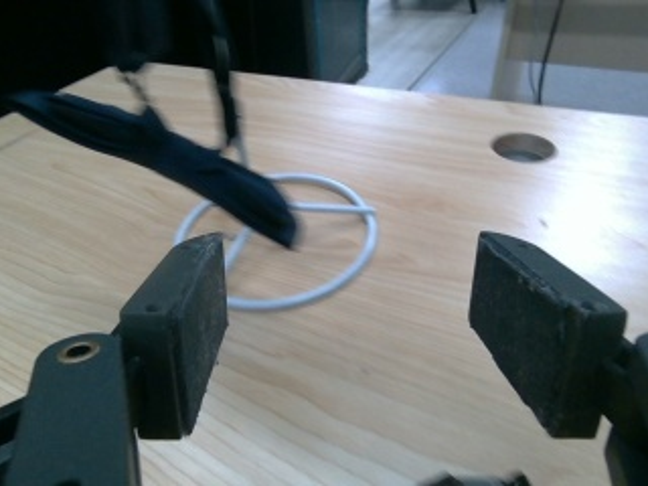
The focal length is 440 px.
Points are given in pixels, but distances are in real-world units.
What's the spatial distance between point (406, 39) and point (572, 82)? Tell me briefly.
It comes to 38.9 in.
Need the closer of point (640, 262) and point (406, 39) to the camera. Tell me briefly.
Going with point (640, 262).
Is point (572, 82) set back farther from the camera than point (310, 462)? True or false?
true
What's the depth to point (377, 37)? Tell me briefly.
Its depth is about 105.2 in.
